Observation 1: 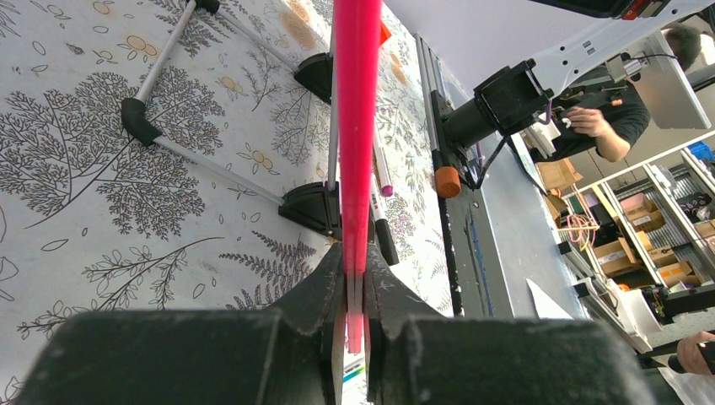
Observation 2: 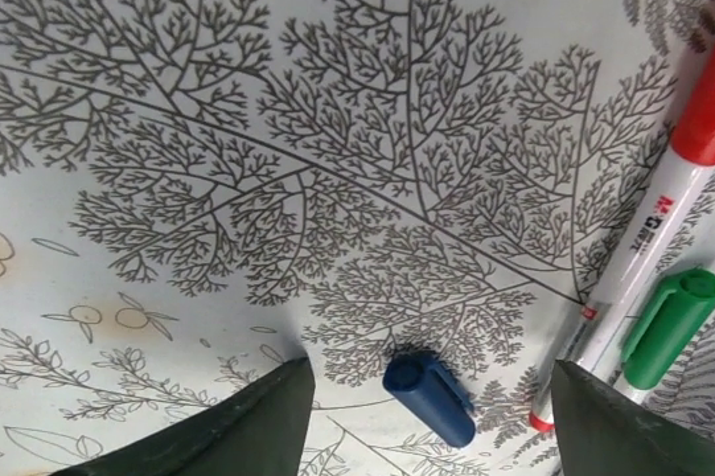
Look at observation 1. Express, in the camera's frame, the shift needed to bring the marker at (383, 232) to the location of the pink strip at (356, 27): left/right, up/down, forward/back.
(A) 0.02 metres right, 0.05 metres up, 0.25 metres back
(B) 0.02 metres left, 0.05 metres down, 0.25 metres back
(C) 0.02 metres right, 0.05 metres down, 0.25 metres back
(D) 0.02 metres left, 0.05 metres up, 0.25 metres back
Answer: D
